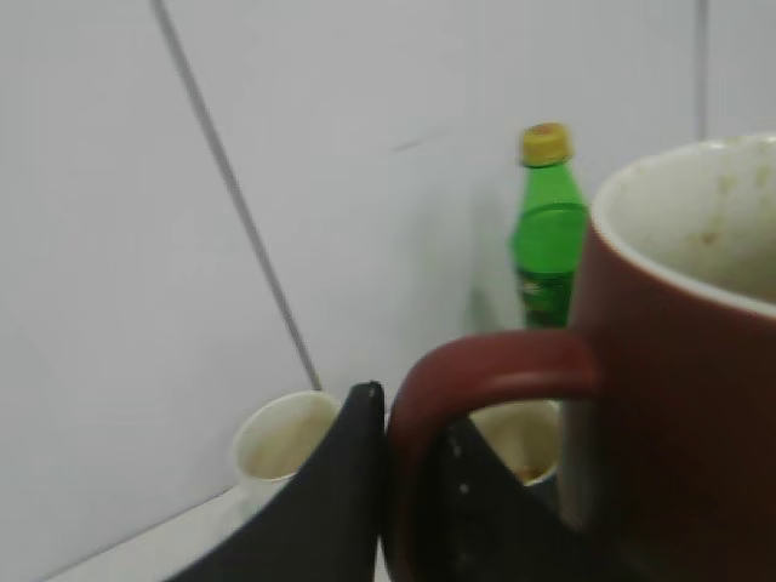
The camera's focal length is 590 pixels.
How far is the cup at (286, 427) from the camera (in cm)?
40.0
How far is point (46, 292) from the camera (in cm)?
39.2
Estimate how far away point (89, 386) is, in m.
0.425
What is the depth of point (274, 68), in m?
0.387
